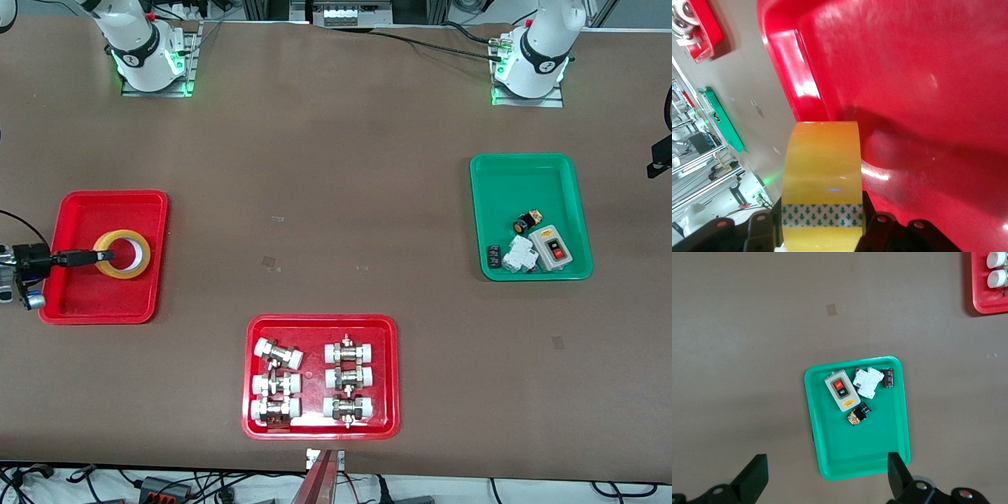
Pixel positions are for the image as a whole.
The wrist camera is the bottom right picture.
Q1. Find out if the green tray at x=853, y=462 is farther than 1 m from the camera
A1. nope

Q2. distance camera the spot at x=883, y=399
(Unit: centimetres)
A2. I'd estimate 58.0 cm.

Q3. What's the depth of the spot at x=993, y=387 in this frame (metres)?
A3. Roughly 0.592 m.

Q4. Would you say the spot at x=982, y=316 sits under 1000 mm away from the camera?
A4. yep

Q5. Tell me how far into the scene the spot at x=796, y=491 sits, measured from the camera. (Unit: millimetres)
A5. Somewhere near 612 mm.

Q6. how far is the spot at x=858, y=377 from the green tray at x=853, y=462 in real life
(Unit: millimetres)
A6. I'd say 260 mm.

